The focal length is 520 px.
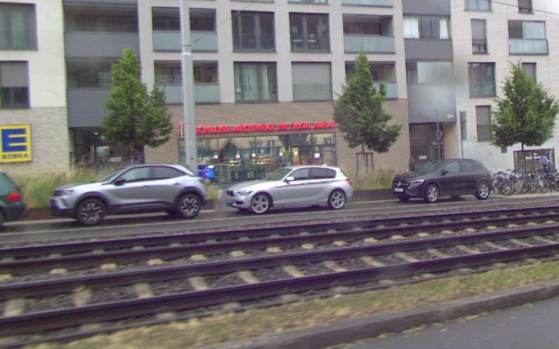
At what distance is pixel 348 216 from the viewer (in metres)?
11.8

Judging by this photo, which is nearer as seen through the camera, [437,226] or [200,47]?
[437,226]

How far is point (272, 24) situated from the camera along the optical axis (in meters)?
30.9

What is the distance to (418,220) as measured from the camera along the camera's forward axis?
10666 mm

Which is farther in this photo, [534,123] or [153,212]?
[534,123]

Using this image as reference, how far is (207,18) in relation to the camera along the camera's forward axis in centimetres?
3232

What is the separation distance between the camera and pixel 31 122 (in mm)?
28412

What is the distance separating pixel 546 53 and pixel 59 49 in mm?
31316

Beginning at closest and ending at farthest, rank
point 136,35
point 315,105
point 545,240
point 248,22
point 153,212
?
point 545,240 → point 153,212 → point 136,35 → point 315,105 → point 248,22

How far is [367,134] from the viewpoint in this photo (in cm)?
2491

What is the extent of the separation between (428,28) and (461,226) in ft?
93.1

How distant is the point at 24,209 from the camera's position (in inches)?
564

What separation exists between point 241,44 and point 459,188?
16.2m

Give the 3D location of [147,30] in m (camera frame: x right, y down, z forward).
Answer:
(-7.13, -7.63, 29.37)

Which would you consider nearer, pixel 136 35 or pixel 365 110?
pixel 365 110

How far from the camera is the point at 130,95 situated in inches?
903

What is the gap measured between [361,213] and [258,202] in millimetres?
4500

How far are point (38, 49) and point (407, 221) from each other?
24202 mm

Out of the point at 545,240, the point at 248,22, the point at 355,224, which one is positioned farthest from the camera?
the point at 248,22

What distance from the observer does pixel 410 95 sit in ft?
109

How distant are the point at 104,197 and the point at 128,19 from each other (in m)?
18.8

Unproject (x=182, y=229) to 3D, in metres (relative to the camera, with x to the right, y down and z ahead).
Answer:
(-1.79, 0.99, 10.37)

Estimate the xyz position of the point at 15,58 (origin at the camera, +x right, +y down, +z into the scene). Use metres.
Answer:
(-13.33, -5.73, 28.33)
